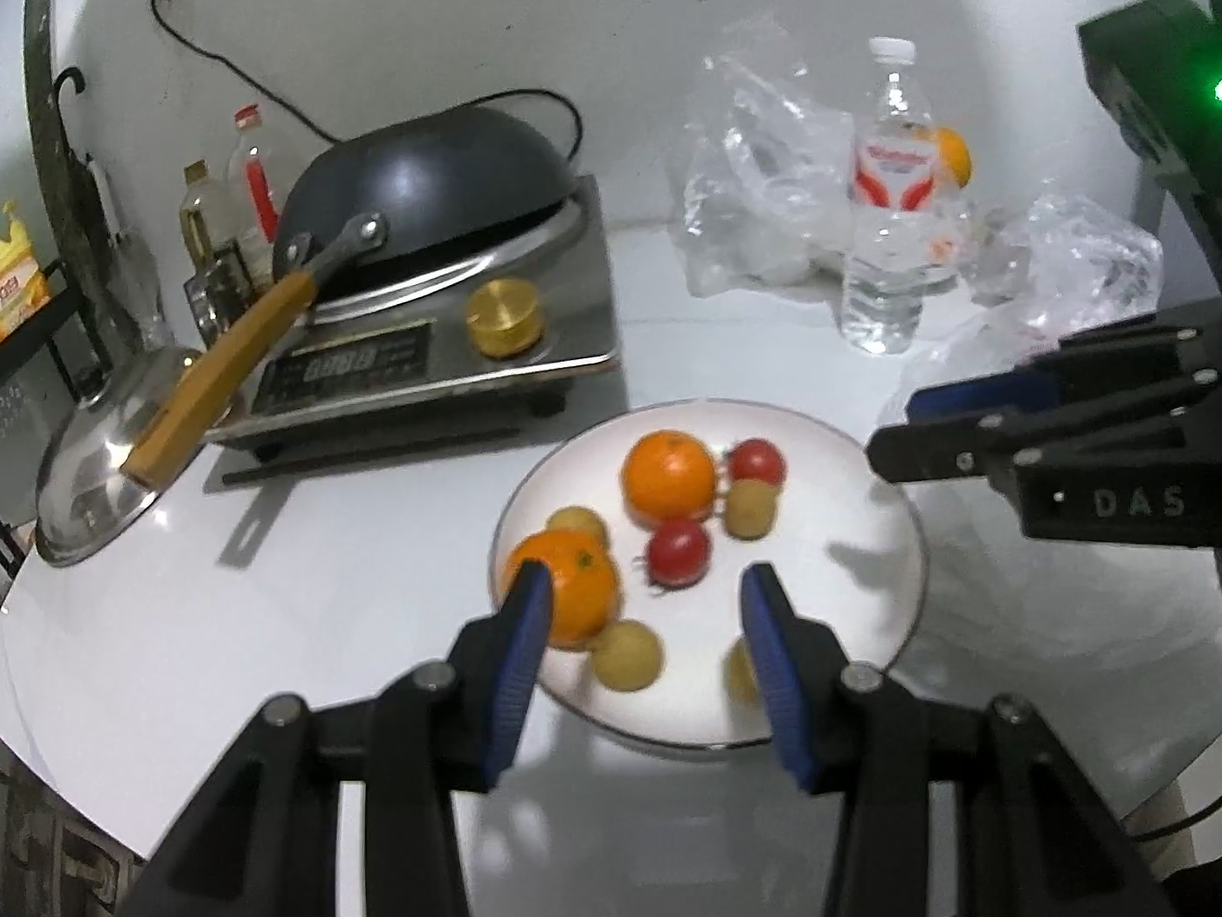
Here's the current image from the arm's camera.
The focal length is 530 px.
Let's figure out how wide the small red tomato at (681, 547) is. (in inches) Say it as you would aloud.
one inch

What is the distance between the white plate at (844, 547) and the small red tomato at (681, 547), measured point to point? (in inches) Say it as you would aloud.
three inches

From where this photo was taken, how far away is the stove at (384, 371)? (in inches) Say it as you would aloud.
ten inches

what is distance of the small red tomato at (681, 547) to the camera
(in inches) Say it as you would aloud.
eight inches

